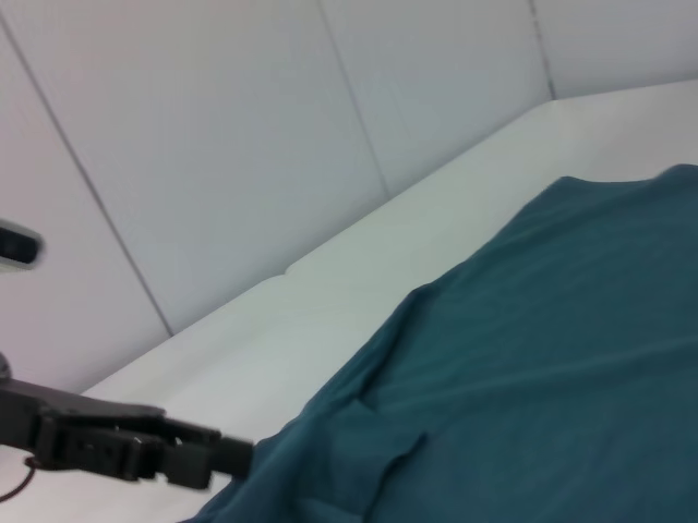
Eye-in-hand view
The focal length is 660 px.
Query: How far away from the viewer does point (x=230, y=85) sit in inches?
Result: Approximately 32.7 inches
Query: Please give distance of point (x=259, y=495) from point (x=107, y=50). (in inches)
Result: Approximately 21.3 inches
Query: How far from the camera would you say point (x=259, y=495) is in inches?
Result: Approximately 17.2 inches
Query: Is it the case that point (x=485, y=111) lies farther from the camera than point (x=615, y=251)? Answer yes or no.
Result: Yes
